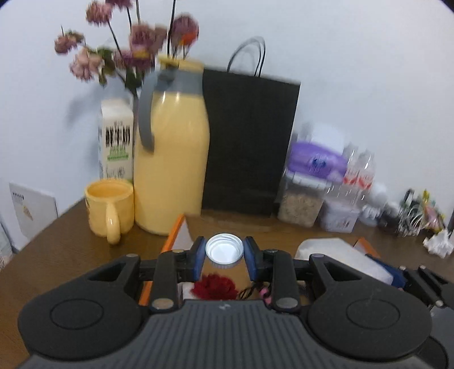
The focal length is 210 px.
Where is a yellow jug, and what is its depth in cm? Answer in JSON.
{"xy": [172, 136], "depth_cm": 31.9}
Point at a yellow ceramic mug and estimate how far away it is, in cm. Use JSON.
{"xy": [109, 199], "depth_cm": 31.8}
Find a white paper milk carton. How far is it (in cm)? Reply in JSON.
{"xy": [117, 117], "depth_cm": 39.2}
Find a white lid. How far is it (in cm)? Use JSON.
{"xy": [224, 249], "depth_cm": 13.6}
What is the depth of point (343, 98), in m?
0.503
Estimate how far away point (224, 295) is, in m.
0.222
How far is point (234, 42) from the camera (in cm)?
46.9
